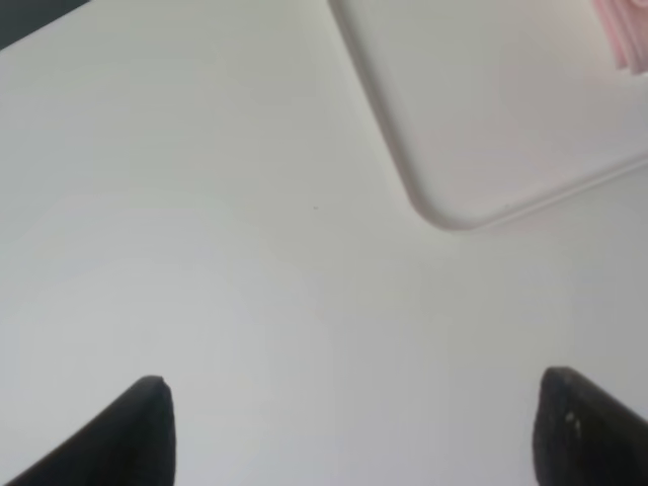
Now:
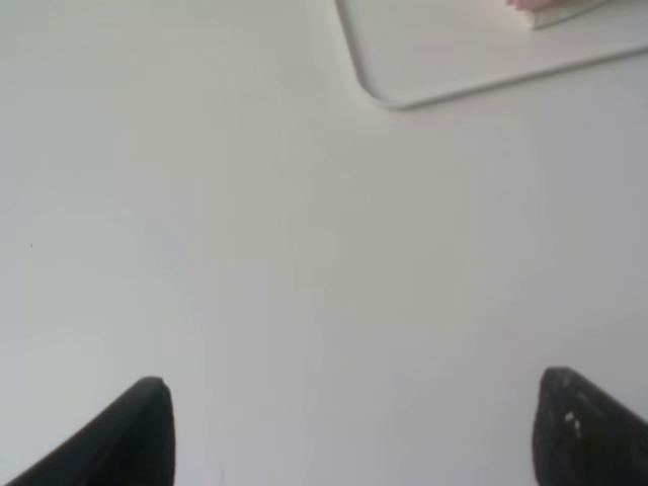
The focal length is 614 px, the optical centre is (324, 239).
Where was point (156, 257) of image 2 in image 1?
[206, 464]
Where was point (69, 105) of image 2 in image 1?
[55, 278]
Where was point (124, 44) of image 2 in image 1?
[97, 180]
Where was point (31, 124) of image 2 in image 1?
[20, 309]
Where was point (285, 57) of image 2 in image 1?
[304, 168]
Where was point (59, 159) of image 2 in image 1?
[64, 352]
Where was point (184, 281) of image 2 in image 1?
out of view
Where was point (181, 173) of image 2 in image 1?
[210, 352]
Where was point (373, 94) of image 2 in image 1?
[430, 210]
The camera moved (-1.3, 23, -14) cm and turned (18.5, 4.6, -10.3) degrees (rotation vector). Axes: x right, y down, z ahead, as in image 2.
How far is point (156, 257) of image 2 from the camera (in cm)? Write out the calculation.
Same point in image 1: (206, 464)
Lens distortion: small
Corrected for the turn = (206, 464) rotated by (-18.5, -4.6, 10.3) degrees = (57, 700)
Disparity in y = 700 - 257 = 443 px
Pixels from centre = 700 - 239 = 461 px
Depth = (focal length * move down - pixels from centre * move ahead) / disparity = (614 * 23 - 461 * (-14)) / 443 = (14122 - (-6454)) / 443 = 20576 / 443 = 46.4 cm
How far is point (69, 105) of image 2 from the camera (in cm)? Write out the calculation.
Same point in image 1: (55, 278)
Lens distortion: small
Corrected for the turn = (55, 278) rotated by (-18.5, -4.6, 10.3) degrees = (-48, 433)
Disparity in y = 433 - 105 = 328 px
Pixels from centre = 433 - 239 = 194 px
Depth = (focal length * move down - pixels from centre * move ahead) / disparity = (614 * 23 - 194 * (-14)) / 328 = (14122 - (-2716)) / 328 = 16838 / 328 = 51.3 cm
